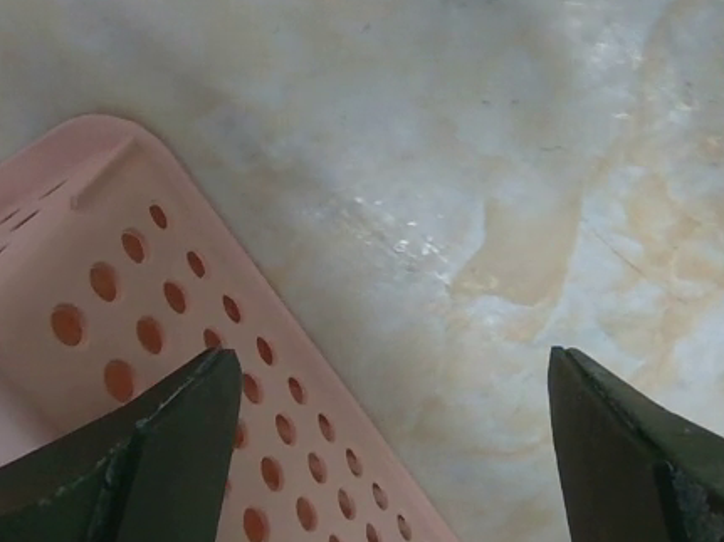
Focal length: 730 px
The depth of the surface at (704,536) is 7 centimeters.
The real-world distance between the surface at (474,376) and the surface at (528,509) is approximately 6 centimeters.
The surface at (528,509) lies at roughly 23 centimeters from the camera.
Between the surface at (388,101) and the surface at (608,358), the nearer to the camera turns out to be the surface at (388,101).
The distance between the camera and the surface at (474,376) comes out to 21 centimeters.
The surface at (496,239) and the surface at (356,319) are 5 centimeters apart.
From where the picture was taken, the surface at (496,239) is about 19 centimeters away.
